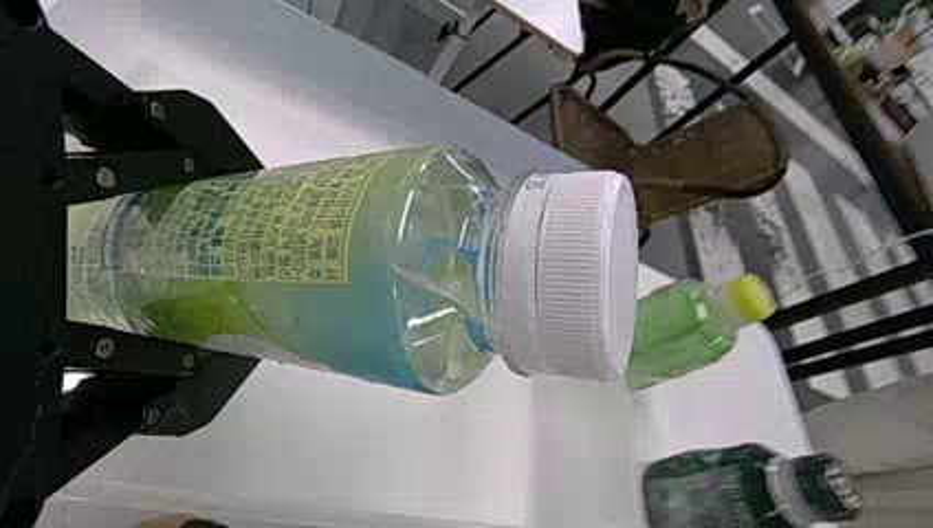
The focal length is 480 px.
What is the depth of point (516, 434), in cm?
34.6
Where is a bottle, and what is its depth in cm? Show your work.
Location: (692, 315)
Endpoints: (681, 281), (709, 365)
Apparent size = √((709 - 681)² + (365 - 281)²) = 89 px
Physical size ≈ 6.0 cm
Depth = focal length × physical size / apparent size = 480 × 6.0 / 89 = 32.4 cm
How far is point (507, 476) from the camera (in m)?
0.326
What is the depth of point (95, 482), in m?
0.210
